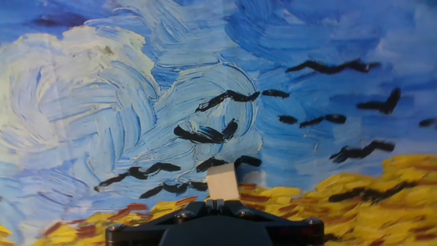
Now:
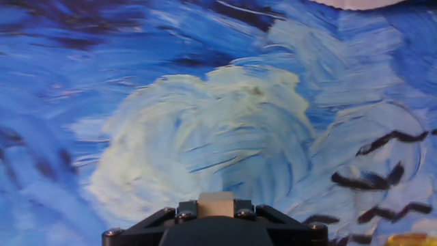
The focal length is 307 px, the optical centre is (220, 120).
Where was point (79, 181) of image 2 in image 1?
out of view
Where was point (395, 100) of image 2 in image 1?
[231, 63]
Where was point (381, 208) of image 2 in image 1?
[217, 159]
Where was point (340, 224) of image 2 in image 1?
[181, 172]
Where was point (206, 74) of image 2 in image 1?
[62, 34]
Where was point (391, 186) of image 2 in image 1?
[226, 140]
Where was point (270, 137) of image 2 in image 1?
[120, 92]
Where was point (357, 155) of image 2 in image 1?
[196, 111]
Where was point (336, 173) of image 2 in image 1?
[178, 127]
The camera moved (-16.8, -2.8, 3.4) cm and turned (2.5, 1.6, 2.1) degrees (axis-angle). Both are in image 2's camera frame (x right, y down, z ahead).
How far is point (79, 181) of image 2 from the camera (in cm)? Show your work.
Same point in image 1: out of view, so can't triangulate
Depth by eye ≈ 30.4 cm
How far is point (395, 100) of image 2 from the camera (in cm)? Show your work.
Same point in image 1: (231, 63)
Lens distortion: small
Corrected for the turn = (231, 63) rotated by (-2.5, -1.6, -2.1) degrees = (221, 77)
Parallax in x = 221 - 395 = -174 px
Pixels from centre = 221 - 220 = 1 px
Depth = (focal length * move right - pixels from centre * move ahead) / parallax = (307 * (-16.8) - 1 * 3.4) / (-174) = (-5157.6 - 3.4) / (-174) = -5161 / (-174) = 29.7 cm
